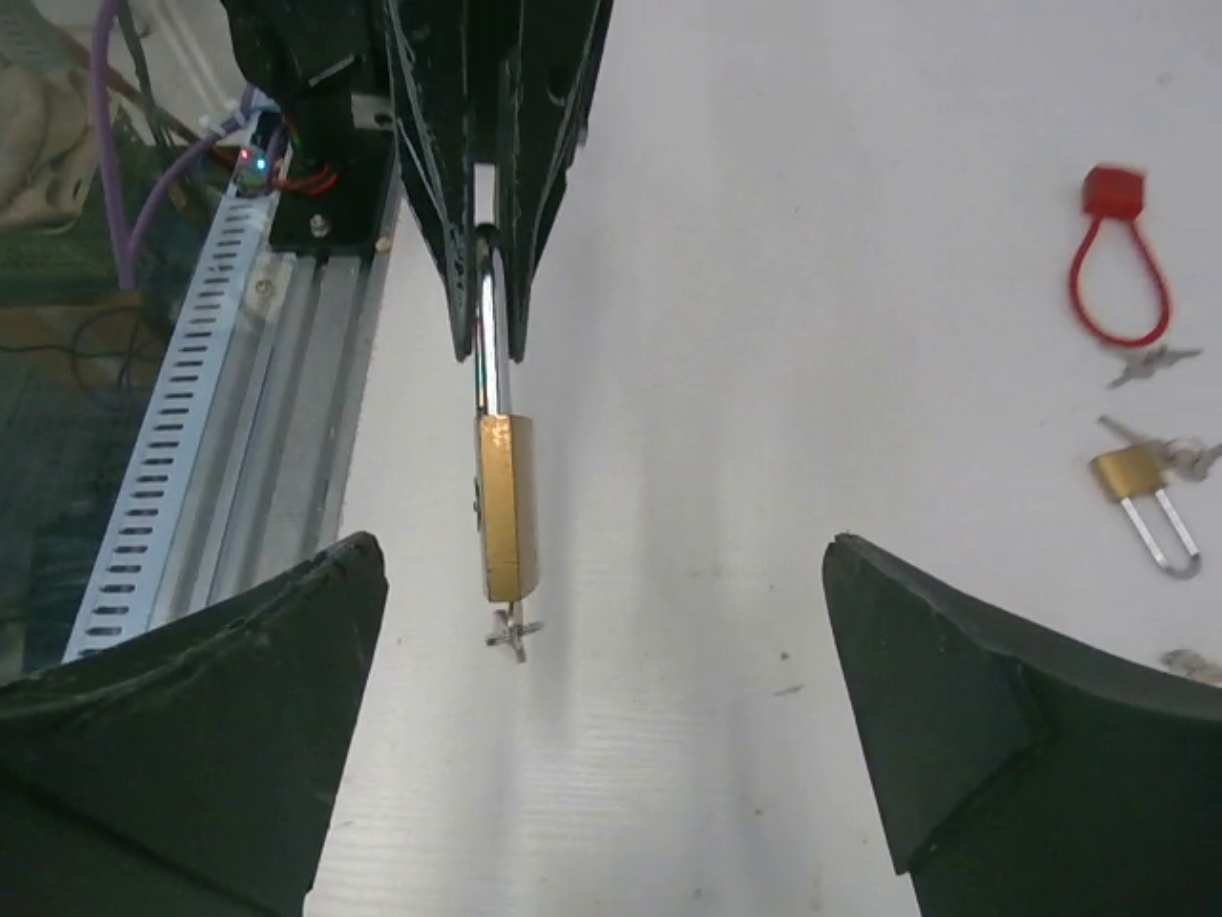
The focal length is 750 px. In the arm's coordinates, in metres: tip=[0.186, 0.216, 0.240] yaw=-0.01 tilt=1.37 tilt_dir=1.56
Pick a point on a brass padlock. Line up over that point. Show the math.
Brass padlock: pixel (1127, 472)
Where the gripper would land: (615, 727)
Gap right in the image ≈ 0.278 m
Gap up in the image ≈ 0.129 m
Image right, in the arm's axes = (cos(yaw), sin(yaw)) = (cos(-0.01), sin(-0.01)) = (1.000, -0.010)
Image up, in the arm's axes = (-sin(yaw), cos(yaw)) = (0.010, 1.000)
Move = gap right × image right + gap up × image up = 0.278 × (1.000, -0.010) + 0.129 × (0.010, 1.000) = (0.279, 0.126) m
New position = tip + move = (0.186, 0.216) + (0.279, 0.126) = (0.465, 0.342) m
Distance to move = √(0.279² + 0.126²) = 0.306 m
Lined up before the move (within 0.02 m)? 0.306 ≥ 0.02, so no
